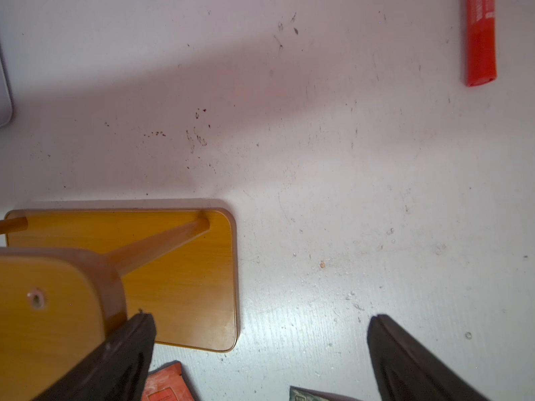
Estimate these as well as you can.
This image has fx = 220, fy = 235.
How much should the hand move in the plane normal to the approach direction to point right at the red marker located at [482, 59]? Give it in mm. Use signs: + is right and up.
(+153, +100)
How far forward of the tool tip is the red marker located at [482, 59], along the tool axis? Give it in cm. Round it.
12
